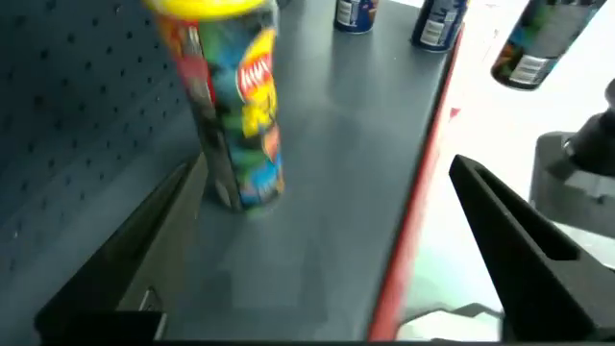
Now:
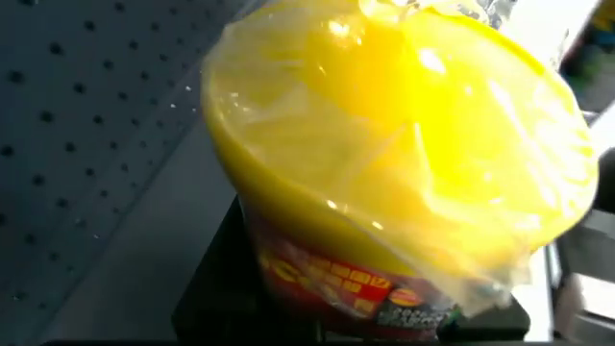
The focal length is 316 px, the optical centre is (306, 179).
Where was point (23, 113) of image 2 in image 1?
[120, 33]
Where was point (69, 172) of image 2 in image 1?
[140, 77]
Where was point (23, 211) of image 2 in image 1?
[116, 92]
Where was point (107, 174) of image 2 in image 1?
[162, 87]
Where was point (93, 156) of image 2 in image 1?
[154, 71]
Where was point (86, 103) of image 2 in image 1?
[152, 35]
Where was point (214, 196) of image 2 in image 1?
hidden
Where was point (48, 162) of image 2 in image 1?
[130, 66]
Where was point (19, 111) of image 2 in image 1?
[119, 30]
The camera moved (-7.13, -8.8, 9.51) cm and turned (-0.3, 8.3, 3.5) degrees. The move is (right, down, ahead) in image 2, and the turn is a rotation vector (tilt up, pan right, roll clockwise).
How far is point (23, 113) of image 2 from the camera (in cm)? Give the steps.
Match in image 1: (120, 33)
Lens distortion: small
Corrected for the turn = (120, 33) rotated by (0.3, -8.3, -3.5) degrees = (41, 29)
Disparity in y = 29 − 113 = -84 px
Pixels from centre = 29 − 179 = -150 px
Depth = (focal length × move down − pixels from centre × move ahead) ÷ disparity = (316 × (-8.8) − (-150) × 9.51) ÷ (-84) = (-2780.8 − (-1426.5)) ÷ (-84) = -1354.3 ÷ (-84) = 16.1 cm
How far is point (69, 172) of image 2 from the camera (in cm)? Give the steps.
Match in image 1: (140, 77)
Lens distortion: small
Corrected for the turn = (140, 77) rotated by (0.3, -8.3, -3.5) degrees = (69, 78)
Disparity in y = 78 − 172 = -94 px
Pixels from centre = 78 − 179 = -101 px
Depth = (focal length × move down − pixels from centre × move ahead) ÷ disparity = (316 × (-8.8) − (-101) × 9.51) ÷ (-94) = (-2780.8 − (-960.51)) ÷ (-94) = -1820.29 ÷ (-94) = 19.4 cm
